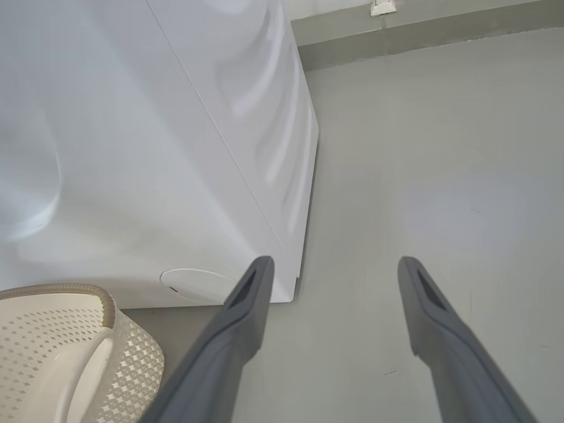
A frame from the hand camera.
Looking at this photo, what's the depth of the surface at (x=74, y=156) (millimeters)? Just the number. 268
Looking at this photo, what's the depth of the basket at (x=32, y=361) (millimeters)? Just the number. 526
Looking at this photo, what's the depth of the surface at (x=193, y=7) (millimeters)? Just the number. 269
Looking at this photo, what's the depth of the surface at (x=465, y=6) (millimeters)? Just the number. 777
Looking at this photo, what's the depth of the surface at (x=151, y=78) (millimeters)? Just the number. 220
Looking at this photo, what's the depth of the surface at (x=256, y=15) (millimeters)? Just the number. 397
